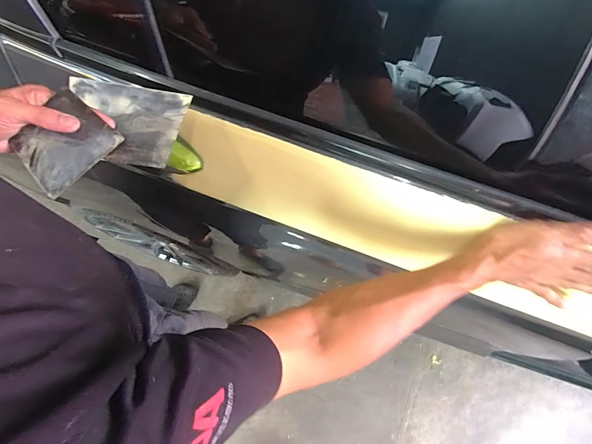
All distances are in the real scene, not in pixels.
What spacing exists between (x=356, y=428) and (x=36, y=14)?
1401 mm

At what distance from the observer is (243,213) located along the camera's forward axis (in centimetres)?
67.3

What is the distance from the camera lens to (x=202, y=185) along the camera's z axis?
546 millimetres

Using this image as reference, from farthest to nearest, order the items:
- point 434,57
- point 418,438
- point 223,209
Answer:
point 418,438 → point 434,57 → point 223,209

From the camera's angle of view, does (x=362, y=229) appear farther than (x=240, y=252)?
No

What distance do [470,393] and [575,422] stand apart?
0.343 metres

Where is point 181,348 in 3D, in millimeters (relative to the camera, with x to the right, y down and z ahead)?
(-83, 92, 238)

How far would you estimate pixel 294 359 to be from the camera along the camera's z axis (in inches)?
11.66

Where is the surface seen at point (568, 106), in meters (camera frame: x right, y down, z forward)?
(0.648, -0.276, 0.771)

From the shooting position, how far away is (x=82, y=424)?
15.9cm

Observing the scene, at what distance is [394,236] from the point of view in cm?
47.9

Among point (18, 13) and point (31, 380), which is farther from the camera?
point (18, 13)

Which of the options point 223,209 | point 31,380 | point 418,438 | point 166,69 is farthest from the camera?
point 418,438

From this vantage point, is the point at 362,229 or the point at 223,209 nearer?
the point at 362,229

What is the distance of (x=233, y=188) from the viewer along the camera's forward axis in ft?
1.719

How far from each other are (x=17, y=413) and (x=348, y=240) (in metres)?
0.429

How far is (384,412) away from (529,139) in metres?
1.010

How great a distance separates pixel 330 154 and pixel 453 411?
1207 millimetres

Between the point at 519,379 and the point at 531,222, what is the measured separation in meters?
1.138

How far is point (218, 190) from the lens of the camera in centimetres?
53.7

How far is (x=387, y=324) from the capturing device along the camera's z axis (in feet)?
1.149

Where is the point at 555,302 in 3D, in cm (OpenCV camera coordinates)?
(34.8, 10.7, 43.9)

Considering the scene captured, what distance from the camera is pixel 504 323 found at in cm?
64.1
